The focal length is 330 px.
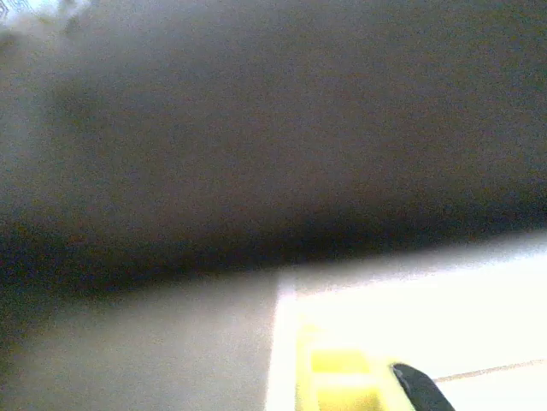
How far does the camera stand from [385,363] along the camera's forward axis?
0.212 feet

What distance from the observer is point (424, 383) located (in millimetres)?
57

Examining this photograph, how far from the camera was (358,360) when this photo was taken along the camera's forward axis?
0.071m
